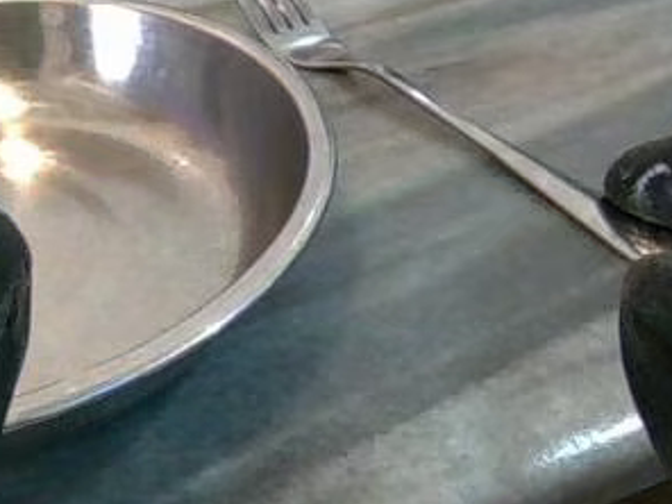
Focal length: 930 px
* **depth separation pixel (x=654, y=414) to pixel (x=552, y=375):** 0.083 m
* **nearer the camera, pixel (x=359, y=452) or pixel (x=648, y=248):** Pixel (x=359, y=452)
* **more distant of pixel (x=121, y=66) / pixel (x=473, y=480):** Pixel (x=121, y=66)
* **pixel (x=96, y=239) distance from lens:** 0.202 m
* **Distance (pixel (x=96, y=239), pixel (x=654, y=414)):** 0.136 m
